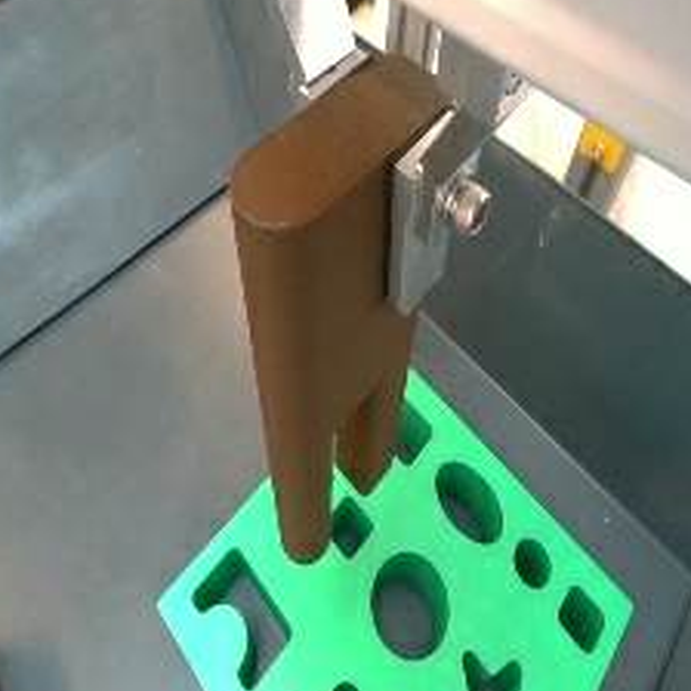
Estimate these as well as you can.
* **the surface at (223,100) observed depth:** 55.1 cm
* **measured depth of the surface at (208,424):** 42.7 cm
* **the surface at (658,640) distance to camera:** 36.8 cm
